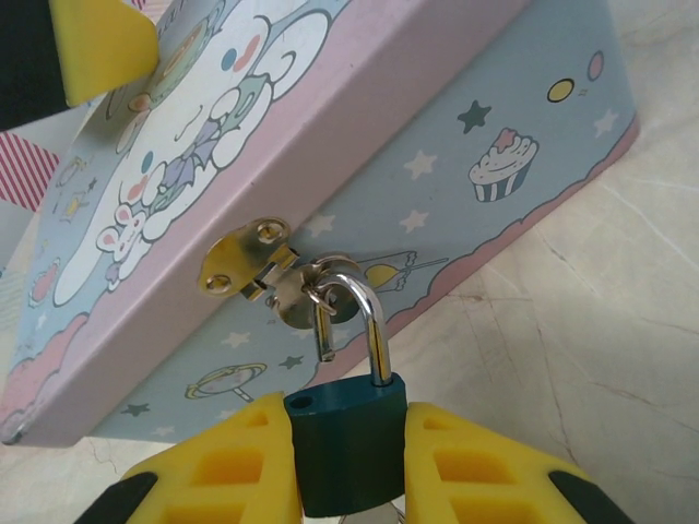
Checking: how far is the spot at (249, 129) from the dark teal padlock at (352, 444)? I get 6.1 cm.
Is the dark teal padlock at (352, 444) out past 20 cm from the camera? Reply YES or NO. NO.
Of the spot at (350, 97) and the spot at (625, 47), which sits deeper in the scene? the spot at (625, 47)
Depth to the spot at (581, 450), please. Roughly 9.2 cm.
